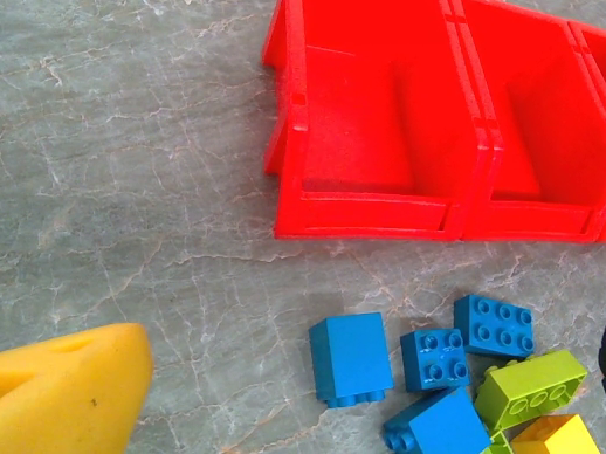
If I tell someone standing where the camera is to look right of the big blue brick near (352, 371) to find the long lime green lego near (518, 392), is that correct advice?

yes

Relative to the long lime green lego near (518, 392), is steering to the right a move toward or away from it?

toward

